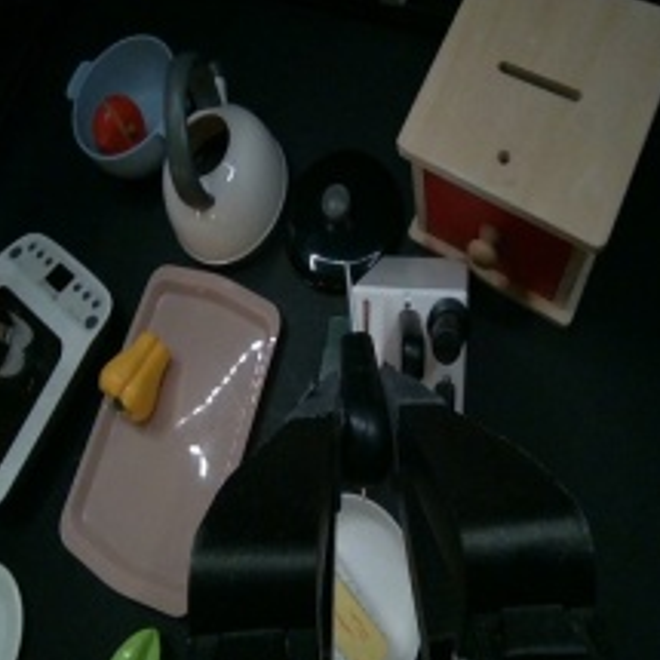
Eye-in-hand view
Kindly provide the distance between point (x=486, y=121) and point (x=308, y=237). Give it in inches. Approximately 6.9 inches
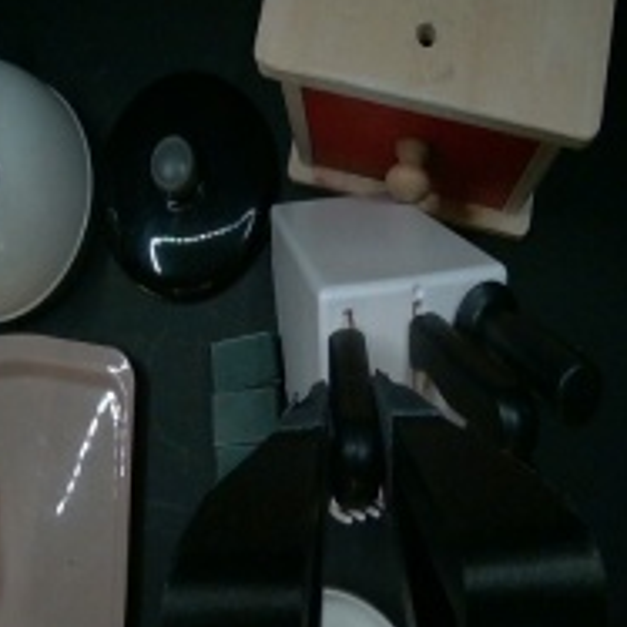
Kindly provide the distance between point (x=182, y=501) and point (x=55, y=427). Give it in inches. Approximately 3.4 inches
